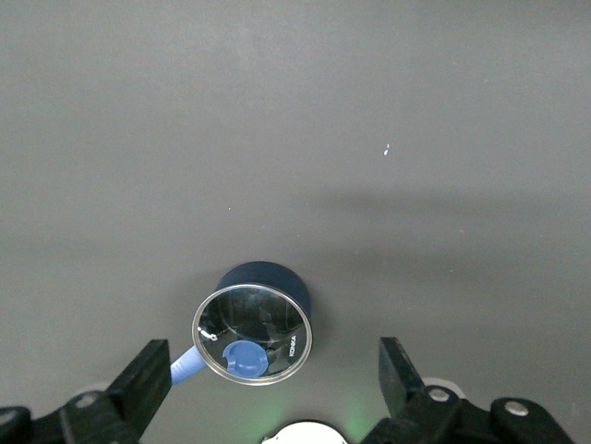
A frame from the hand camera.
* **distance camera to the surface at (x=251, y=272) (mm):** 533
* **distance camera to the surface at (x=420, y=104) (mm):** 468
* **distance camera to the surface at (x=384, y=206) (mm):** 518
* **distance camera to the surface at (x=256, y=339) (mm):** 495
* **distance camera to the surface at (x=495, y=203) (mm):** 506
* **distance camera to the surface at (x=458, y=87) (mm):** 458
